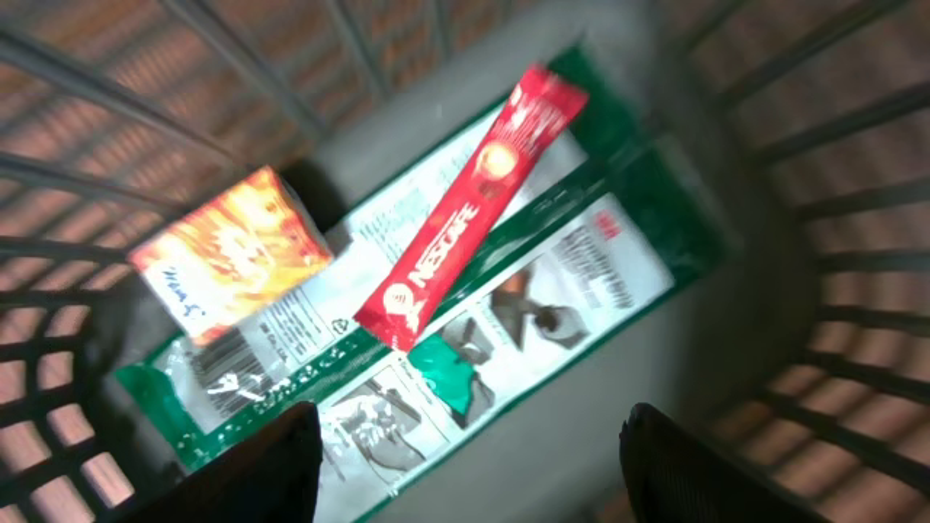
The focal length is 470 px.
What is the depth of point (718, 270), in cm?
25.1
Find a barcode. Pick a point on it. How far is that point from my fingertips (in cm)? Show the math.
Where the fingertips would meet: at (463, 429), depth: about 9.5 cm
Barcode: at (234, 378), depth: about 23.7 cm
Ahead = object depth - fingertip depth = 23.7 - 9.5 = 14.2 cm
Right of the fingertips: about -11.7 cm
Down from the fingertips: about 2.5 cm
Distance = sqrt(ahead^2 + right^2 + down^2) = sqrt(14.2^2 + (-11.7)^2 + 2.5^2) = 18.6 cm
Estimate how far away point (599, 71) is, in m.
0.251
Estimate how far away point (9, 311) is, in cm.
19.5
